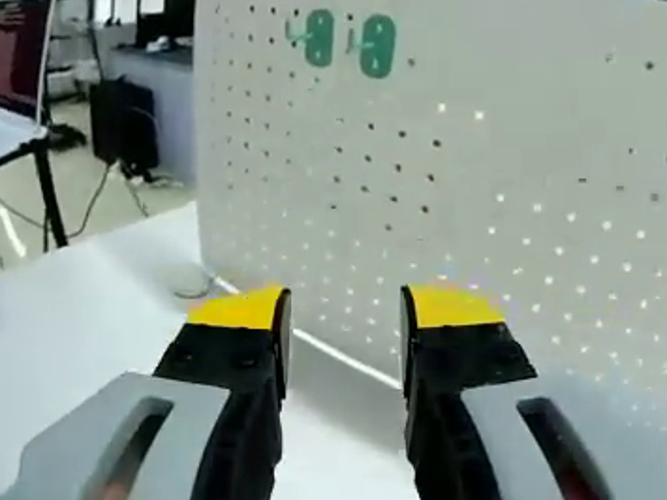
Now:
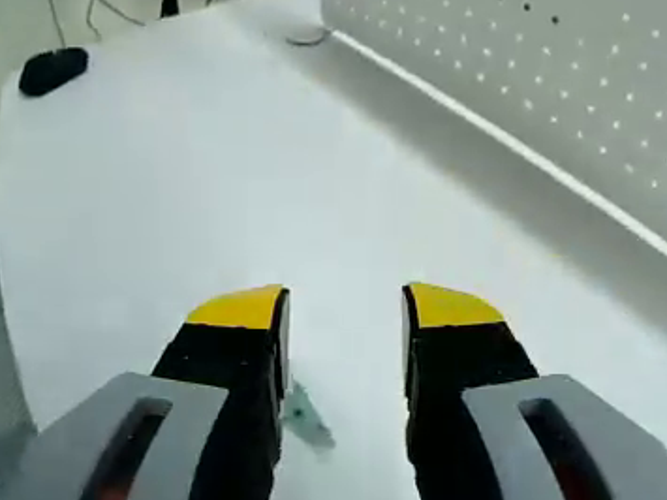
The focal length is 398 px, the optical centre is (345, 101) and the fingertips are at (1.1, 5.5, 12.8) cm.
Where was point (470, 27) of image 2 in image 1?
[356, 280]
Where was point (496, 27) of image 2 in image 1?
[383, 279]
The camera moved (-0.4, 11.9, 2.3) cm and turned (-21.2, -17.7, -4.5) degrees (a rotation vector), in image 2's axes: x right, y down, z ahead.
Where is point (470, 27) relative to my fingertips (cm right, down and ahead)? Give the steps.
Same point in image 1: (356, 280)
Lens distortion: too large to triangulate
Estimated depth ≈ 33.1 cm
Right of the camera ≈ 11.0 cm
Down from the camera ≈ -6.5 cm
Offset = (right, down, depth) - fingertips = (11.0, -6.5, 33.1) - (1.1, 5.5, 12.8) = (9.9, -12.0, 20.3) cm
If I closed now, would that point be between the fingertips? no
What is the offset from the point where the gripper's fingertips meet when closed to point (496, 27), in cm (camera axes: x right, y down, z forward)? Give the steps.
Same point in image 1: (383, 279)
Lens distortion: too large to triangulate
Estimated depth ≈ 31.0 cm
Right of the camera ≈ 12.6 cm
Down from the camera ≈ -6.2 cm
Offset = (right, down, depth) - fingertips = (12.6, -6.2, 31.0) - (1.1, 5.5, 12.8) = (11.5, -11.7, 18.2) cm
If I closed now, would that point be between the fingertips? no
